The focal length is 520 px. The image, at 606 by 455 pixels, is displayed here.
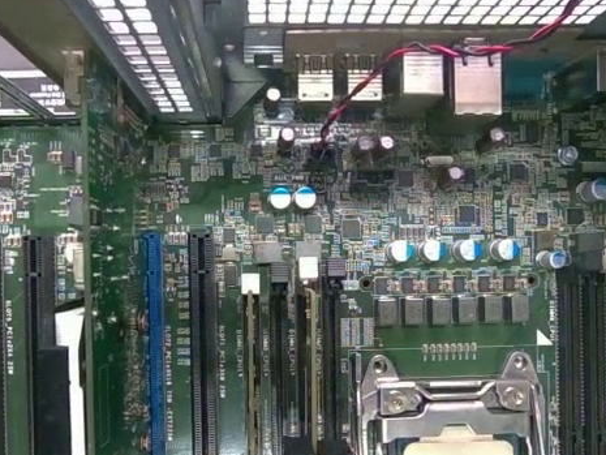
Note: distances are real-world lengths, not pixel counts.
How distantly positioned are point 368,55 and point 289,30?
0.108 ft

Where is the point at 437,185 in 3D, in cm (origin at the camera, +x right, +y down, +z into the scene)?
(5.3, -1.6, 20.7)

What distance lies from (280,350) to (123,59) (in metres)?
0.115

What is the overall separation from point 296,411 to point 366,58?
0.436ft

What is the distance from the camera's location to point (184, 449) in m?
0.191

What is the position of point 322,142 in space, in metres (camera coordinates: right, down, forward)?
(0.007, -0.029, 0.183)

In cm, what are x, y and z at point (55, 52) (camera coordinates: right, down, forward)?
(-6.3, -4.4, 13.0)

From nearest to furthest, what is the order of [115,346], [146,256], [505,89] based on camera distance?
1. [115,346]
2. [146,256]
3. [505,89]

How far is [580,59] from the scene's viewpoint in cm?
19.6

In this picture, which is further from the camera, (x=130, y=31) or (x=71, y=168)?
(x=71, y=168)

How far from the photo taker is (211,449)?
0.615 feet

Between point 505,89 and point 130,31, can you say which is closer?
point 130,31

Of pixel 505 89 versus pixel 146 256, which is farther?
pixel 505 89

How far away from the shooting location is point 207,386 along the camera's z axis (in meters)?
0.191

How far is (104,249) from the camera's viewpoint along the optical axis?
136 millimetres

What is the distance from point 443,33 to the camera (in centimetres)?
17.5

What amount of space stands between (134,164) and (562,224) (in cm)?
16.5

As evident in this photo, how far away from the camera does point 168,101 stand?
0.576 feet

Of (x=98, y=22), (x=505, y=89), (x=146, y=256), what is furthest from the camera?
(x=505, y=89)

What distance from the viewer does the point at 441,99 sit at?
186mm

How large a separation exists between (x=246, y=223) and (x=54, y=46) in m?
0.093

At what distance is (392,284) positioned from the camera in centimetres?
20.2

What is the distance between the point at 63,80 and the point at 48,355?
3.05 inches
